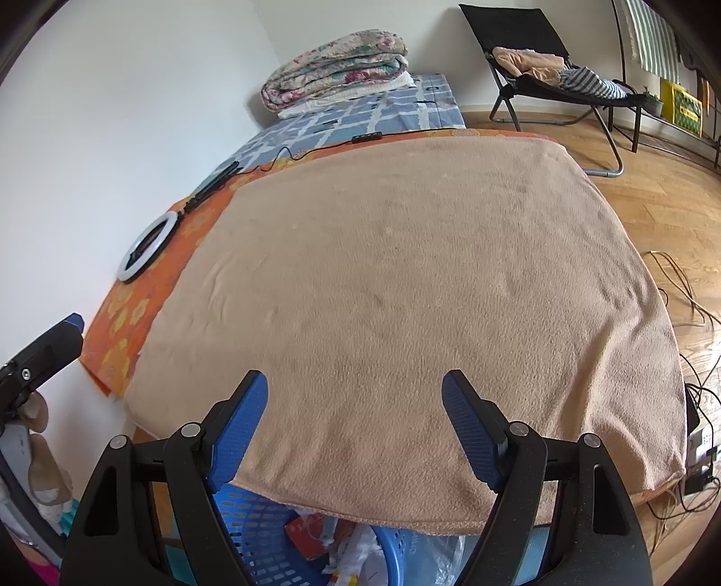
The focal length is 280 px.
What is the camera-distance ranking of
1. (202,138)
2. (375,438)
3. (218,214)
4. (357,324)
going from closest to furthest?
(375,438)
(357,324)
(218,214)
(202,138)

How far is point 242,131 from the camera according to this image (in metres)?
1.10

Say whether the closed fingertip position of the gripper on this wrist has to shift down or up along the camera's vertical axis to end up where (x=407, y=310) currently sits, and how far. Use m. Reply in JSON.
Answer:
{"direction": "up", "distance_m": 0.027}

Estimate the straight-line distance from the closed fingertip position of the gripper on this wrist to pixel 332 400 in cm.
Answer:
9.0

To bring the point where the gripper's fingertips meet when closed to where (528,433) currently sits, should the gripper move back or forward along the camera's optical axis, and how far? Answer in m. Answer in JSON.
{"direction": "back", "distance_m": 0.064}

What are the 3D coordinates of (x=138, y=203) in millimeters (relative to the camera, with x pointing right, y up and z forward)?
(-722, 321, 675)

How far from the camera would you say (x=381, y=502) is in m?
0.15

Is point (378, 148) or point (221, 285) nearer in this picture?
point (221, 285)

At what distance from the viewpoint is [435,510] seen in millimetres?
137

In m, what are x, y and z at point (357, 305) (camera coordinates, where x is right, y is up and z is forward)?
(0.002, -0.005, 0.253)

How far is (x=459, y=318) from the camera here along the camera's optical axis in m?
0.21

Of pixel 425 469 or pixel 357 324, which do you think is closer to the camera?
pixel 425 469

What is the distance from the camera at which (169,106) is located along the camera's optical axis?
69.2 centimetres

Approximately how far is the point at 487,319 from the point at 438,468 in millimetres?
121

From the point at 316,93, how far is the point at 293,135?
438 millimetres

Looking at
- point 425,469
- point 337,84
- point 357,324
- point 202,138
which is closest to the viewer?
point 425,469

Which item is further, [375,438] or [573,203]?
[573,203]

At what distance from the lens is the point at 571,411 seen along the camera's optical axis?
14.1 centimetres

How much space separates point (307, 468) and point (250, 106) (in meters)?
1.56

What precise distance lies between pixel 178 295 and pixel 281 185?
26.7cm

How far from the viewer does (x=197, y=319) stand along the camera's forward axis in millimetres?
317

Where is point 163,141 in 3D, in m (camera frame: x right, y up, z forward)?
(-0.706, 0.583, 0.718)

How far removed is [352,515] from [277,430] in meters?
0.09

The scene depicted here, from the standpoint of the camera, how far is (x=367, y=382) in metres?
0.21

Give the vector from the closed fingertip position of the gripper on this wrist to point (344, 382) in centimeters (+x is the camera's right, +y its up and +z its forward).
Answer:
(-0.9, -2.8, 8.3)

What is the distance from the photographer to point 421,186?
343mm

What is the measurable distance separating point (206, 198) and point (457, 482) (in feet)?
2.61
